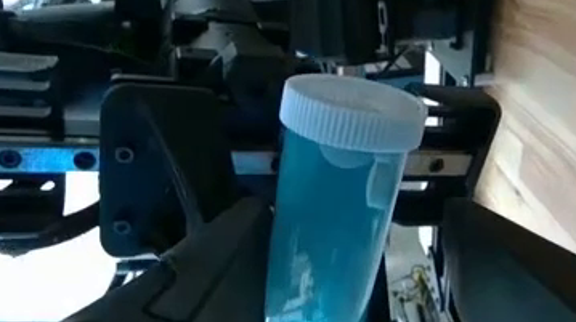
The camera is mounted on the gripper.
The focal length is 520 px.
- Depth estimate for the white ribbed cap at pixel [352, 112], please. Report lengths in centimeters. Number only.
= 8.8
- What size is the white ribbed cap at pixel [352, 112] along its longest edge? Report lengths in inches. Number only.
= 1.0
